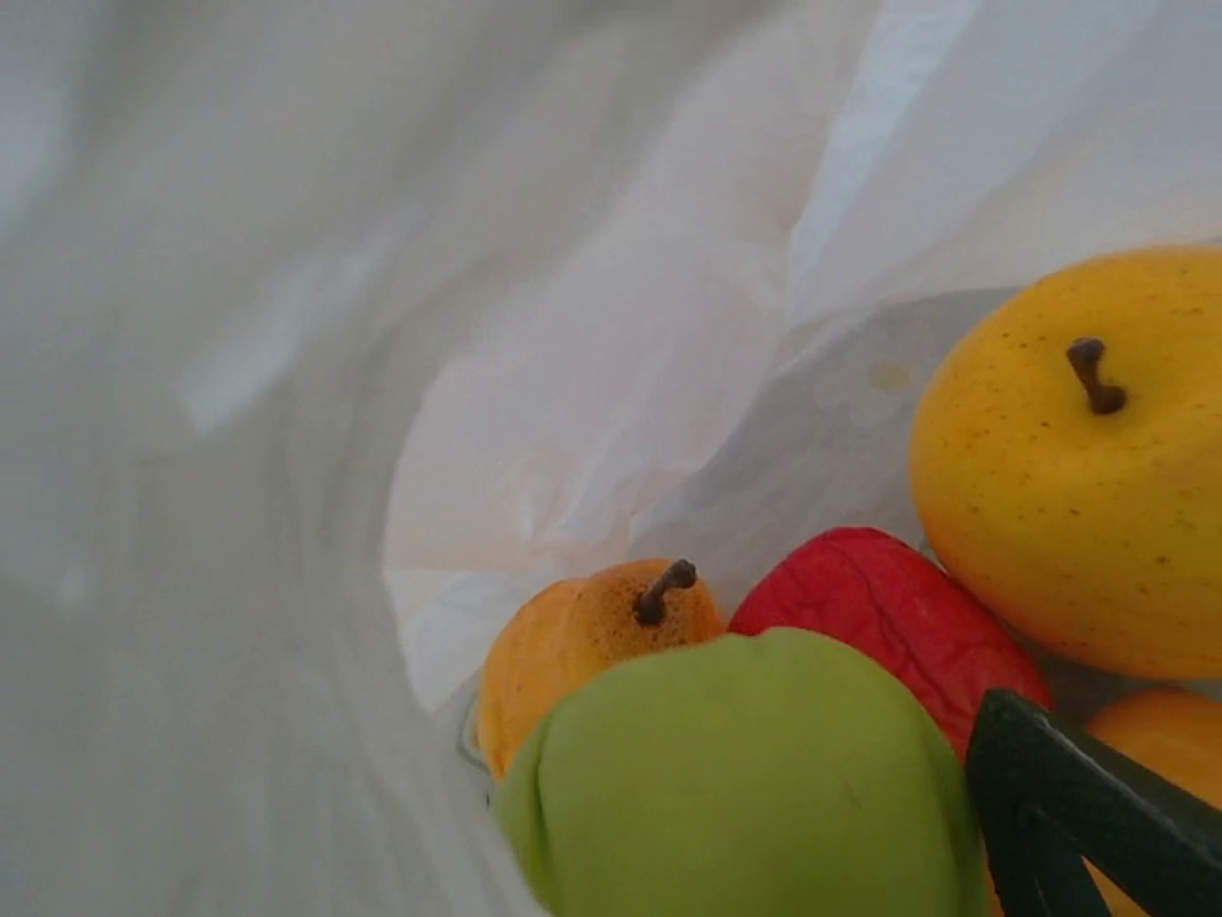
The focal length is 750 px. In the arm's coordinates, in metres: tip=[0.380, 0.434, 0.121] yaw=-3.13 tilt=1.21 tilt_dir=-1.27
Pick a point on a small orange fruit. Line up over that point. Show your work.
Small orange fruit: at (573, 640)
Spot straight below the gripper: (634, 732)
Offset right in the picture ~ -0.045 m
Offset up in the picture ~ 0.039 m
Picture right, in the arm's axes = (cos(yaw), sin(yaw)) = (cos(-3.13), sin(-3.13)) = (-1.000, -0.012)
Picture up, in the arm's axes = (-sin(yaw), cos(yaw)) = (0.012, -1.000)
Move = offset right * picture right + offset up * picture up = -0.045 * (-1.000, -0.012) + 0.039 * (0.012, -1.000) = (0.045, -0.038) m
Target = tip + move = (0.380, 0.434) + (0.045, -0.038) = (0.425, 0.396) m
Length of the move = sqrt(0.045**2 + (-0.038)**2) = 0.059 m
Lined up before moving (within 0.02 m)? 0.059 >= 0.02, so no
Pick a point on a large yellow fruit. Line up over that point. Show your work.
Large yellow fruit: at (1079, 469)
Spot straight below the gripper: (634, 732)
Offset right in the picture ~ 0.057 m
Offset up in the picture ~ 0.042 m
Picture right, in the arm's axes = (cos(yaw), sin(yaw)) = (cos(-3.13), sin(-3.13)) = (-1.000, -0.012)
Picture up, in the arm's axes = (-sin(yaw), cos(yaw)) = (0.012, -1.000)
Move = offset right * picture right + offset up * picture up = 0.057 * (-1.000, -0.012) + 0.042 * (0.012, -1.000) = (-0.056, -0.043) m
Target = tip + move = (0.380, 0.434) + (-0.056, -0.043) = (0.324, 0.391) m
Length of the move = sqrt((-0.056)**2 + (-0.043)**2) = 0.071 m
Lined up before moving (within 0.02 m)? 0.071 >= 0.02, so no
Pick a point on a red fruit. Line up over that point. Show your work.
Red fruit: at (883, 597)
Spot straight below the gripper: (634, 732)
Offset right in the picture ~ 0.017 m
Offset up in the picture ~ 0.037 m
Picture right, in the arm's axes = (cos(yaw), sin(yaw)) = (cos(-3.13), sin(-3.13)) = (-1.000, -0.012)
Picture up, in the arm's axes = (-sin(yaw), cos(yaw)) = (0.012, -1.000)
Move = offset right * picture right + offset up * picture up = 0.017 * (-1.000, -0.012) + 0.037 * (0.012, -1.000) = (-0.017, -0.037) m
Target = tip + move = (0.380, 0.434) + (-0.017, -0.037) = (0.363, 0.397) m
Length of the move = sqrt((-0.017)**2 + (-0.037)**2) = 0.041 m
Lined up before moving (within 0.02 m)? 0.041 >= 0.02, so no
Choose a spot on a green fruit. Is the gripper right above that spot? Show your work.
Green fruit: at (745, 784)
Spot straight below the gripper: (634, 732)
Offset right in the picture ~ 0.013 m
Offset up in the picture ~ -0.008 m
Picture right, in the arm's axes = (cos(yaw), sin(yaw)) = (cos(-3.13), sin(-3.13)) = (-1.000, -0.012)
Picture up, in the arm's axes = (-sin(yaw), cos(yaw)) = (0.012, -1.000)
Move = offset right * picture right + offset up * picture up = 0.013 * (-1.000, -0.012) + (-0.008) * (0.012, -1.000) = (-0.013, 0.008) m
Target = tip + move = (0.380, 0.434) + (-0.013, 0.008) = (0.367, 0.442) m
Length of the move = sqrt((-0.013)**2 + 0.008**2) = 0.015 m
Lined up (within 0.02 m)? 0.015 < 0.02, so yes
